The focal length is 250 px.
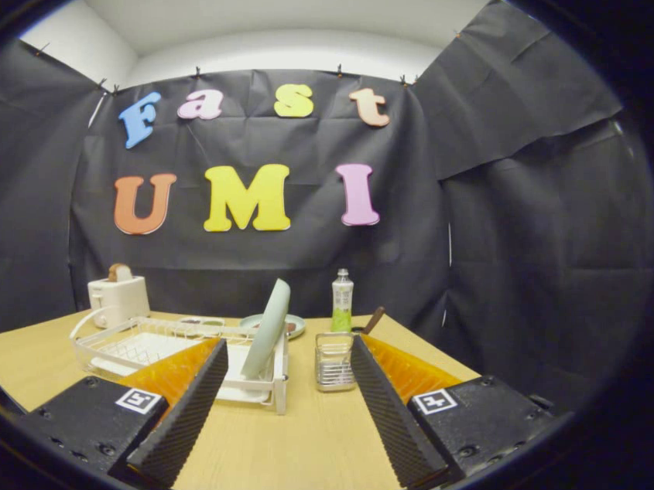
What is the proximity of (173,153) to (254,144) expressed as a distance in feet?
1.204

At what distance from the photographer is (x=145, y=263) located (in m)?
0.837

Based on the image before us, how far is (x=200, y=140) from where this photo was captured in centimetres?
89.6

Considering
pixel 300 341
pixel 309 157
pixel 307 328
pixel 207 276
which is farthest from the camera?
pixel 309 157

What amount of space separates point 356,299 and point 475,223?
0.613m

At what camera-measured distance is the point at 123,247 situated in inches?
31.86

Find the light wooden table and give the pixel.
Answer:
(24, 363)

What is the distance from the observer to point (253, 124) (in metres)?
0.950

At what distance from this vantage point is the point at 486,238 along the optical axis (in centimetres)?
81.7

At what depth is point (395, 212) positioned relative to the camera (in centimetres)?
106.0

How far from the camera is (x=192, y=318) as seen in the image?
2.435 ft

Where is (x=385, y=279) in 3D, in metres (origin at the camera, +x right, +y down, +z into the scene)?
(0.254, 0.168, 1.042)

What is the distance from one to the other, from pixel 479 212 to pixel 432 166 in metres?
0.373

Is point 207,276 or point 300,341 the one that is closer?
point 300,341

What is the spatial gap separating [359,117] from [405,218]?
0.594 meters

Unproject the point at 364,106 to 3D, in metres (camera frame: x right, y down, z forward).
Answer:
(0.211, -0.786, 1.050)

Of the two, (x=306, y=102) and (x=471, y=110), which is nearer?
(x=471, y=110)

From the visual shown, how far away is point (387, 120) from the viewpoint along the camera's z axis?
106.6 centimetres
